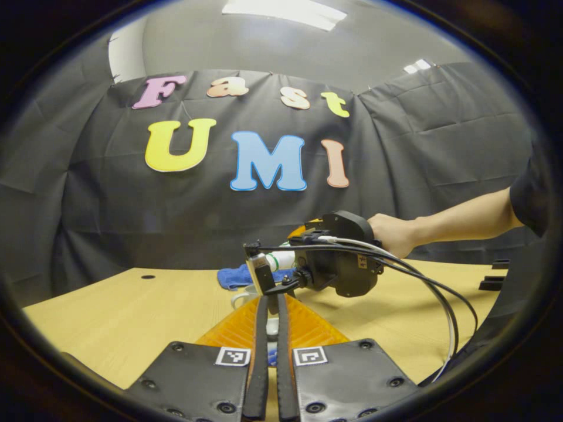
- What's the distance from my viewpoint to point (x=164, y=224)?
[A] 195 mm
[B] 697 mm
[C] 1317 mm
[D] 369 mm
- [B]
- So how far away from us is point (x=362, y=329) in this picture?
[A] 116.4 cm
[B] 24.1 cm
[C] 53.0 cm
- [B]
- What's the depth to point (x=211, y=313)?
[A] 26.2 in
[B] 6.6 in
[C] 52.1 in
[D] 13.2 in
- [D]
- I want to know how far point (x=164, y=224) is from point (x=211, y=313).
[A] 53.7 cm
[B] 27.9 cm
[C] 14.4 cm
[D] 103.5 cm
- [A]
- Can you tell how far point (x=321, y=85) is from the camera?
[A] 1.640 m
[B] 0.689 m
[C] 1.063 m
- [C]
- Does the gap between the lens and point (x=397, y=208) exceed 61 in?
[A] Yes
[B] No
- [B]
